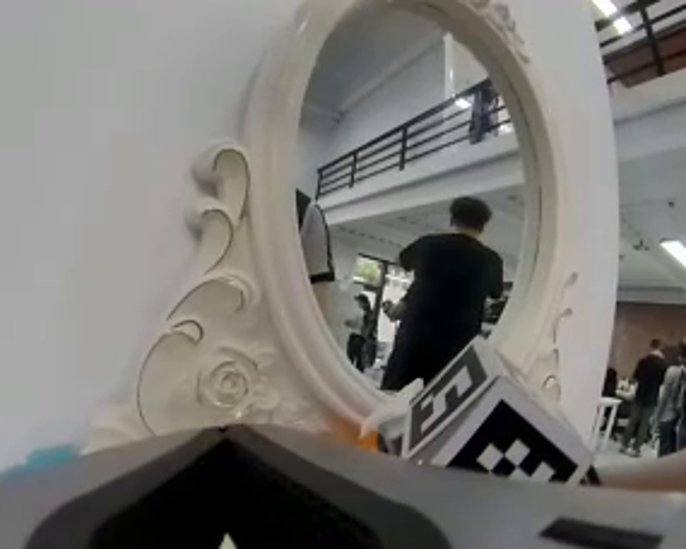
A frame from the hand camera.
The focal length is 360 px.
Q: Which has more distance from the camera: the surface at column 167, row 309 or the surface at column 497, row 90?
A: The surface at column 497, row 90.
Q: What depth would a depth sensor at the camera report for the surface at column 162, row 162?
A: Around 0.311 m.
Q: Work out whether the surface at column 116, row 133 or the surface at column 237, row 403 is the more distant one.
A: The surface at column 237, row 403.
